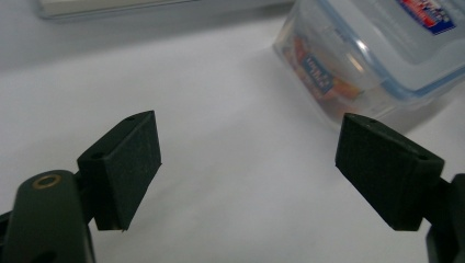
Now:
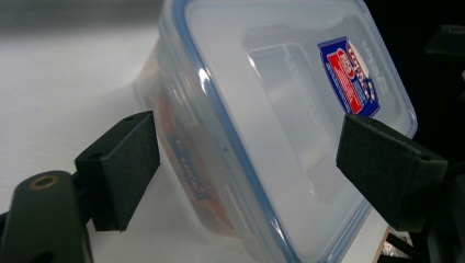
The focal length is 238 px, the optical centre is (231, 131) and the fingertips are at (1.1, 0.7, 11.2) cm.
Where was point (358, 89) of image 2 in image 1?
[430, 14]
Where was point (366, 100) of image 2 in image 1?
[439, 20]
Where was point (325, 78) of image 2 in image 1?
[396, 6]
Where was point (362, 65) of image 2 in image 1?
[433, 2]
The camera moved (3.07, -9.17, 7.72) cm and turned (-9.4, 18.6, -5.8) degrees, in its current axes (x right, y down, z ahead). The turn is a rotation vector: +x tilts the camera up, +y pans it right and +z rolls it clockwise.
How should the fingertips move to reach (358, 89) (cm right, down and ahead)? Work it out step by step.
In image 1: (430, 14)
Lens distortion: small
Corrected for the turn = (430, 14) rotated by (9.4, -18.6, 5.8) degrees = (344, 6)
Parallax in y = 6 - 89 = -83 px
Pixels from centre = 6 - 131 = -125 px
Depth = (focal length * move down - pixels from centre * move ahead) / parallax = (238 * (-9.17) - (-125) * 7.72) / (-83) = (-2182.46 - (-965)) / (-83) = -1217.46 / (-83) = 14.7 cm
Right of the camera = (x - centre x) * depth / focal length = (358 - 231) * 14.7 / 238 = 7.8 cm
Down from the camera = (y - centre y) * depth / focal length = (89 - 131) * 14.7 / 238 = -2.6 cm
Offset = (right, down, depth) - fingertips = (7.8, -2.6, 14.7) - (1.1, 0.7, 11.2) = (6.7, -3.3, 3.5) cm
Between the fingers? no
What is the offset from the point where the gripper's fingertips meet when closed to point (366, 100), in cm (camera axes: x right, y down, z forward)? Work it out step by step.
In image 1: (439, 20)
Lens distortion: small
Corrected for the turn = (439, 20) rotated by (9.4, -18.6, 5.8) degrees = (350, 13)
Parallax in y = 13 - 100 = -87 px
Pixels from centre = 13 - 131 = -118 px
Depth = (focal length * move down - pixels from centre * move ahead) / parallax = (238 * (-9.17) - (-118) * 7.72) / (-87) = (-2182.46 - (-910.96)) / (-87) = -1271.5 / (-87) = 14.6 cm
Right of the camera = (x - centre x) * depth / focal length = (366 - 231) * 14.6 / 238 = 8.3 cm
Down from the camera = (y - centre y) * depth / focal length = (100 - 131) * 14.6 / 238 = -1.9 cm
Offset = (right, down, depth) - fingertips = (8.3, -1.9, 14.6) - (1.1, 0.7, 11.2) = (7.2, -2.6, 3.4) cm
Between the fingers? no
